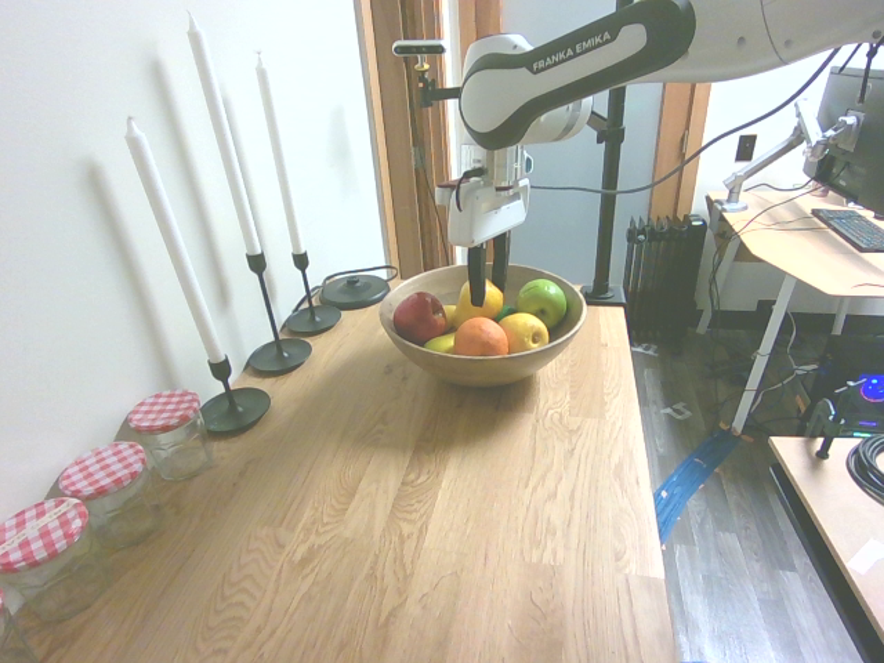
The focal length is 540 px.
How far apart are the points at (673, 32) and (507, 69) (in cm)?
16.2
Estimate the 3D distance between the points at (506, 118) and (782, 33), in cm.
24.9
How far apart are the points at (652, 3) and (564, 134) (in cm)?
19.6
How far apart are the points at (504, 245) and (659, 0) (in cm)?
39.7
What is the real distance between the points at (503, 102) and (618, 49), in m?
0.123
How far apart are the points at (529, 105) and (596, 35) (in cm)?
8.7
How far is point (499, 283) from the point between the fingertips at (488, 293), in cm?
3.0
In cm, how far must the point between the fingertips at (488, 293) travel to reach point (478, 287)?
4.5
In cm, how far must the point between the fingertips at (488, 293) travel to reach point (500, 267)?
4.6
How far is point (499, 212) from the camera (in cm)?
76.4
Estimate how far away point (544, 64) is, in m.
0.534
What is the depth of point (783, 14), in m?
0.438
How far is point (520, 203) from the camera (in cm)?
82.4
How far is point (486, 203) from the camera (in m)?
0.730
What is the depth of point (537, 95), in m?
0.549
